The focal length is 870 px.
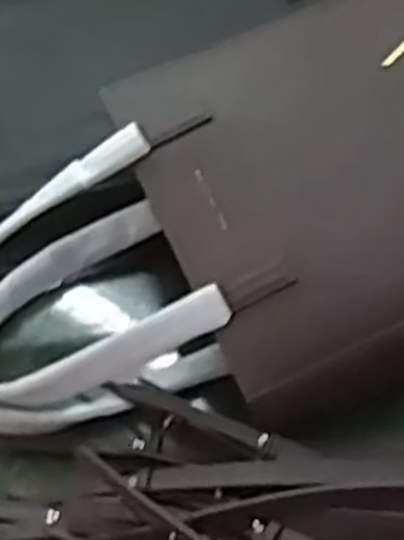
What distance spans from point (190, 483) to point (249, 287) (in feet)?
0.468

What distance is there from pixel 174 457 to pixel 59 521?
0.302 ft

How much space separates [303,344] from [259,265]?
0.064 meters

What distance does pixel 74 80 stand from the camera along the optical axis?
2.785 ft

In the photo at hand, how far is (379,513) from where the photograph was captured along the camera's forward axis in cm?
56.4

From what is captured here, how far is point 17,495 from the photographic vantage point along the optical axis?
673 mm

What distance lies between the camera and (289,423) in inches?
25.39

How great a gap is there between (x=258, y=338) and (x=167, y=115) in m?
0.188

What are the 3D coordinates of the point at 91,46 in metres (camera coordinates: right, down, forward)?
(-0.110, -0.223, 0.873)

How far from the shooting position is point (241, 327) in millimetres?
628

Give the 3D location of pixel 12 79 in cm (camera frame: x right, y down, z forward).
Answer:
(-17.8, -18.2, 84.1)

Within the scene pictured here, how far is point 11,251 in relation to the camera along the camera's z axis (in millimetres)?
719

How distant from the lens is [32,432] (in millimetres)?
699

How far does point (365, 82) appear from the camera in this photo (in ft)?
2.186

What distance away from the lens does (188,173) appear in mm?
660

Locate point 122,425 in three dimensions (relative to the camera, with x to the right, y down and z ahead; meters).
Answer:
(-0.060, 0.121, 0.710)
